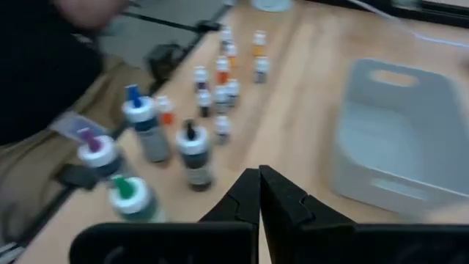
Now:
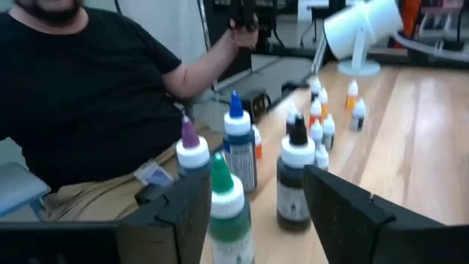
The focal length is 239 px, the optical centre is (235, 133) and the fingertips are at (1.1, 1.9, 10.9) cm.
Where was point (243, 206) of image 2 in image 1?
[147, 201]
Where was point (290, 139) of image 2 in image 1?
[185, 135]
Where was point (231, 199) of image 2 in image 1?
[136, 201]
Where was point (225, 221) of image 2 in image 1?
[134, 215]
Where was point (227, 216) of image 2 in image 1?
[135, 212]
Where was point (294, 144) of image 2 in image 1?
[188, 139]
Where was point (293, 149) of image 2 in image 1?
[188, 143]
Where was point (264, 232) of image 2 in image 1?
[177, 194]
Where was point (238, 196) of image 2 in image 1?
[141, 198]
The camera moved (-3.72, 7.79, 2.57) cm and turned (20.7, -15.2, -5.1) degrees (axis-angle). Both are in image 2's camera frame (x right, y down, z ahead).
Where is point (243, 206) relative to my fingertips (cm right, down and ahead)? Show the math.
Match in image 1: (147, 201)
Lens distortion: small
With the camera's turn undone = (147, 201) rotated by (-20.7, 15.2, 5.1) degrees = (195, 294)
Disparity in y = 294 - 206 = 88 px
Pixels from centre = 294 - 133 = 161 px
Depth = (focal length * move down - pixels from centre * move ahead) / disparity = (239 * 7.79 - 161 * 2.57) / 88 = (1861.81 - 413.77) / 88 = 1448.04 / 88 = 16.5 cm
Right of the camera = (x - centre x) * depth / focal length = (243 - 235) * 16.5 / 239 = 0.6 cm
Down from the camera = (y - centre y) * depth / focal length = (206 - 133) * 16.5 / 239 = 5.0 cm
From the fingertips = (right, down, depth) - fingertips = (0.6, 5.0, 16.5) - (1.1, 1.9, 10.9) = (-0.5, 3.1, 5.6) cm
Between the fingers? no
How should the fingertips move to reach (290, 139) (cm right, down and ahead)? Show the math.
Match in image 1: (185, 135)
Lens distortion: small
With the camera's turn undone = (185, 135) rotated by (-20.7, 15.2, 5.1) degrees = (245, 223)
Disparity in y = 223 - 139 = 84 px
Pixels from centre = 223 - 133 = 90 px
Depth = (focal length * move down - pixels from centre * move ahead) / disparity = (239 * 7.79 - 90 * 2.57) / 84 = (1861.81 - 231.3) / 84 = 1630.51 / 84 = 19.4 cm
Right of the camera = (x - centre x) * depth / focal length = (290 - 235) * 19.4 / 239 = 4.5 cm
Down from the camera = (y - centre y) * depth / focal length = (139 - 133) * 19.4 / 239 = 0.5 cm
From the fingertips = (right, down, depth) - fingertips = (4.5, 0.5, 19.4) - (1.1, 1.9, 10.9) = (3.4, -1.4, 8.5) cm
Between the fingers? no
